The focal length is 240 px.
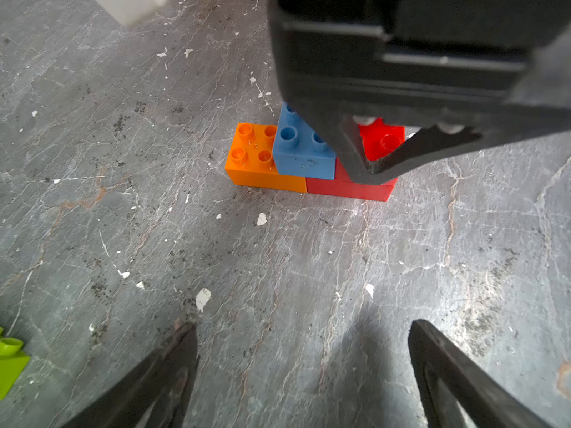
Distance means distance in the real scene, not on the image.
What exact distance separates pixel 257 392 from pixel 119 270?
104 mm

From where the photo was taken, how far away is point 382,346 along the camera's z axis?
0.379 feet

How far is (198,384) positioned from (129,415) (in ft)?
0.187

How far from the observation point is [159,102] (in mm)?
200

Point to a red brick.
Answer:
(348, 189)

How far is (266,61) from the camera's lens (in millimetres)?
201

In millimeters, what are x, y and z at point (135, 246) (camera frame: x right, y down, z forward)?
(-91, 18, 156)

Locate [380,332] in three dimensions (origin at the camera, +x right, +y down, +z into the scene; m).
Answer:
(0.048, 0.055, 0.118)

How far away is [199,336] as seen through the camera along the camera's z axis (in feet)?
0.430

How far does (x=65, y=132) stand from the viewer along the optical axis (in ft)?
0.664

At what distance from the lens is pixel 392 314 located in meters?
0.120

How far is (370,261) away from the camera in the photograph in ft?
0.428

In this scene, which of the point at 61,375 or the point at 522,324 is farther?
the point at 61,375

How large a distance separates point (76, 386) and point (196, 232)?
3.50 inches

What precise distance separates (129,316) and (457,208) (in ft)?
0.636

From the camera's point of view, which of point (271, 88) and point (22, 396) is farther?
point (271, 88)

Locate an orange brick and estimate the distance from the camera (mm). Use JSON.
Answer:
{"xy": [255, 164], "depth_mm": 142}

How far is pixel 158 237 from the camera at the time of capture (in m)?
0.156

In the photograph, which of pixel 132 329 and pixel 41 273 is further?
pixel 41 273
